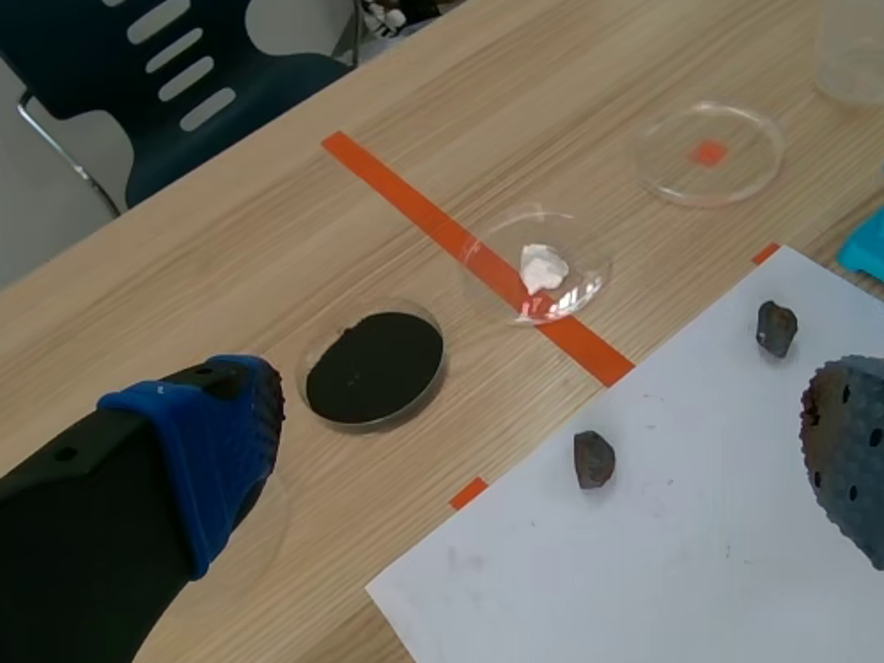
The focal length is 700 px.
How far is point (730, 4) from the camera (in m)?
0.538
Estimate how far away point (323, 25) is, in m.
2.006
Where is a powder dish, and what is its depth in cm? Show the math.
Location: (372, 367)
Endpoints: (298, 383), (444, 352)
Span in pixels = sqrt((444 - 298)^2 + (383 - 352)^2) = 149 px
True span ≈ 9.1 cm
Depth = focal length * true span / span in pixels = 700 * 9.1 / 149 = 42.8 cm
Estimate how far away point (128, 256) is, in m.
0.522
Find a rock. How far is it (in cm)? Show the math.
Location: (594, 458)
Endpoints: (595, 433), (595, 488)
Span in pixels = 488 - 433 = 55 px
True span ≈ 2.6 cm
Depth = focal length * true span / span in pixels = 700 * 2.6 / 55 = 33.1 cm
